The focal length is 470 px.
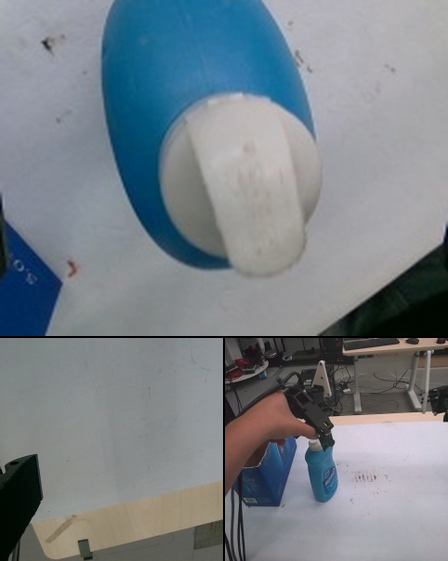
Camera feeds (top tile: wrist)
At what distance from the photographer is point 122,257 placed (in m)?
0.292

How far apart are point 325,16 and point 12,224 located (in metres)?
0.225

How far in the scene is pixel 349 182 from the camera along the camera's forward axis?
0.309 m

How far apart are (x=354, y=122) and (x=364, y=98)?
0.052ft

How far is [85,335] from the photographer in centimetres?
29.9

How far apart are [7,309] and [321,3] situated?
0.237 metres

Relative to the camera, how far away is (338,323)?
0.430 metres

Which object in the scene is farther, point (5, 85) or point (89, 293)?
point (89, 293)

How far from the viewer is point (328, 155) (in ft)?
0.991

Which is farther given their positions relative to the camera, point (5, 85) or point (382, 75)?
point (382, 75)

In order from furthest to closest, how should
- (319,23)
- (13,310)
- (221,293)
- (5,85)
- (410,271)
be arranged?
(410,271) → (221,293) → (319,23) → (5,85) → (13,310)

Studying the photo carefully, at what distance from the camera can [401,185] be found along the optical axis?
316 millimetres

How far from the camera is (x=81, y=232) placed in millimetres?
283

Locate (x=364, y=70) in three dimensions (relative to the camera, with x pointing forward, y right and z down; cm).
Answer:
(29.4, 8.5, -5.9)

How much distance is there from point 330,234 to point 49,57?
8.16 inches

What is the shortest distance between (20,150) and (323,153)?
185 millimetres

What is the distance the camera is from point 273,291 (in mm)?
317

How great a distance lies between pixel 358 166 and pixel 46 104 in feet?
0.642

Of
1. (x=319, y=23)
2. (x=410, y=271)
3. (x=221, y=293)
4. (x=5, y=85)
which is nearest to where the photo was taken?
(x=5, y=85)

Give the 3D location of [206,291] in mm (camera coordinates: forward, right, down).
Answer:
(308, -12, 81)

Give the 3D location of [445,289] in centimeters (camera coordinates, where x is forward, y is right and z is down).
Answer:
(45.5, 20.4, 11.3)

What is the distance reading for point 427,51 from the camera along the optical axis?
0.981 feet

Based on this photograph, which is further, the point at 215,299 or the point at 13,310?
the point at 215,299
